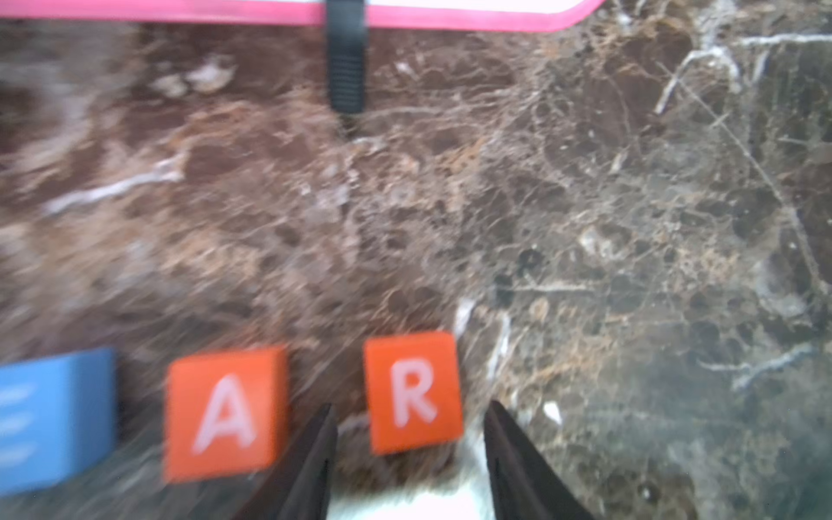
I need to know whether the blue block is less than 42 mm from the hand's fingertips.
Answer:
No.
